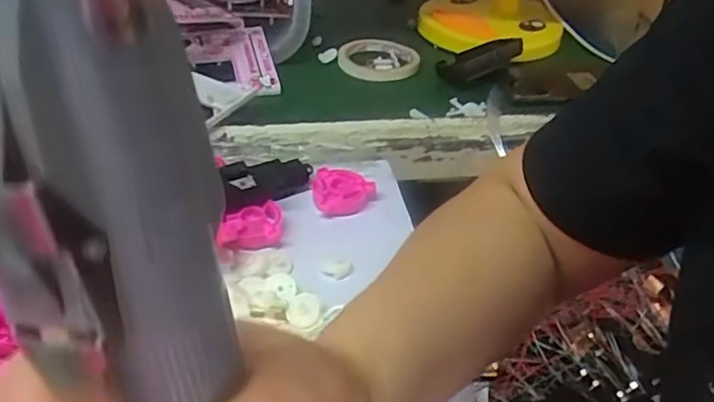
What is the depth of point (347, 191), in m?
0.535
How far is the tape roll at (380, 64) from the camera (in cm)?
76.8
